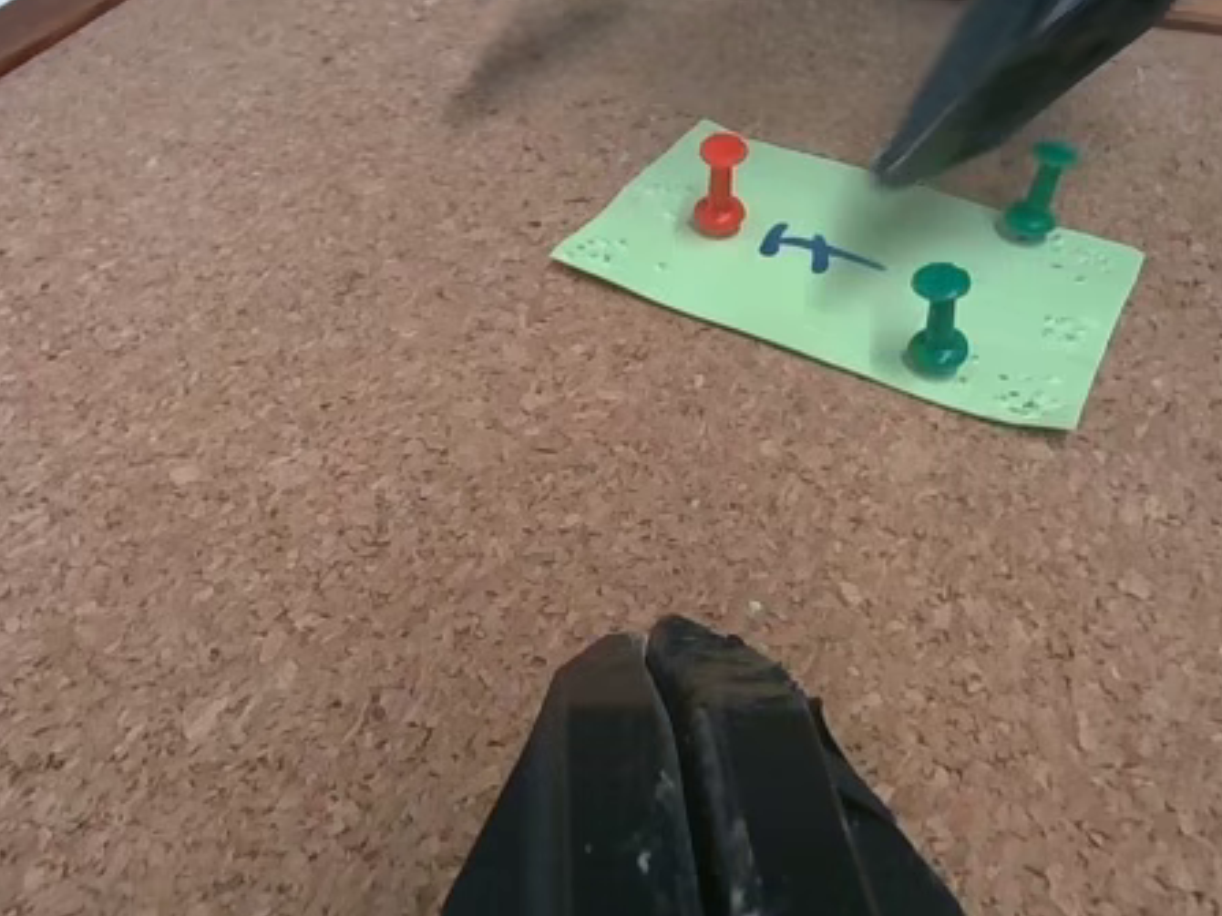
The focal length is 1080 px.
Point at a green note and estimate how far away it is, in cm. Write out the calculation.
Location: (1040, 310)
Edges: (614, 201), (1104, 346)
Apparent size = sqrt((1104 - 614)^2 + (346 - 201)^2) = 511 px
True size: about 7.4 cm
Distance = focal length * true size / apparent size = 1080 * 7.4 / 511 = 15.6 cm
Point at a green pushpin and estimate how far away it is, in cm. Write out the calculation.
Location: (1029, 220)
Edges: (1020, 241), (1064, 144)
Apparent size = sqrt((1064 - 1020)^2 + (241 - 144)^2) = 107 px
True size: about 1.7 cm
Distance = focal length * true size / apparent size = 1080 * 1.7 / 107 = 17.2 cm
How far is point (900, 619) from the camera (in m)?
0.113
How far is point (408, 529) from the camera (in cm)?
12.2
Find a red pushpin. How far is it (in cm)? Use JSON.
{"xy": [717, 214], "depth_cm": 16.0}
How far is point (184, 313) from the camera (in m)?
0.149
